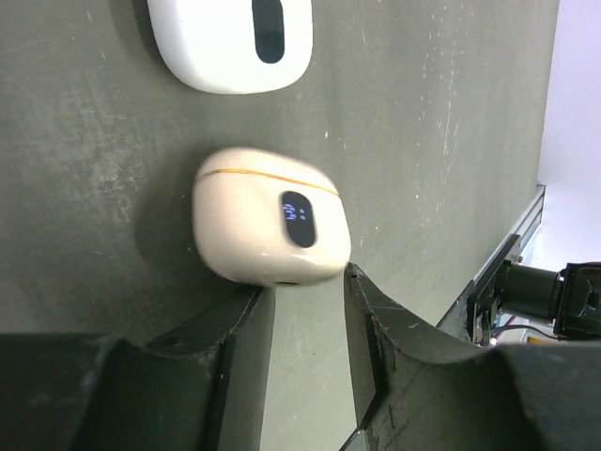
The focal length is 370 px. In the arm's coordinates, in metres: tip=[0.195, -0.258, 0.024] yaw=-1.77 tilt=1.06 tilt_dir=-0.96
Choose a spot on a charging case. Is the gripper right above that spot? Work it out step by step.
Charging case: at (269, 220)
Going straight down, the gripper lands at: (280, 266)
Gap right in the image ≈ -0.035 m
Gap up in the image ≈ 0.029 m
Image right, in the arm's axes = (cos(yaw), sin(yaw)) = (cos(-1.77), sin(-1.77)) = (-0.198, -0.980)
Image up, in the arm's axes = (-sin(yaw), cos(yaw)) = (0.980, -0.198)
Move = gap right · image right + gap up · image up = -0.035 · (-0.198, -0.980) + 0.029 · (0.980, -0.198) = (0.035, 0.029) m
New position = tip + move = (0.195, -0.258) + (0.035, 0.029) = (0.230, -0.229) m
Length of the move = √(0.035² + 0.029²) = 0.045 m
Lined up (within 0.02 m)? 0.045 ≥ 0.02, so no
